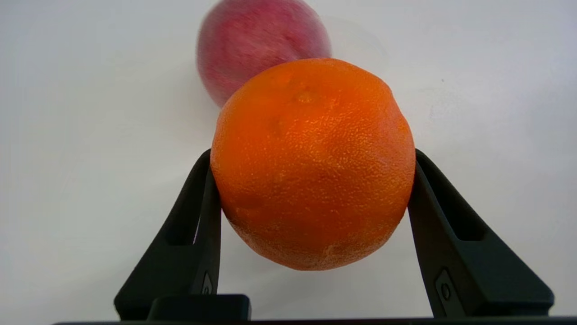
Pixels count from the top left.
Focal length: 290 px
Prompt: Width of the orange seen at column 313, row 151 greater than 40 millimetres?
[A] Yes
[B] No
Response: A

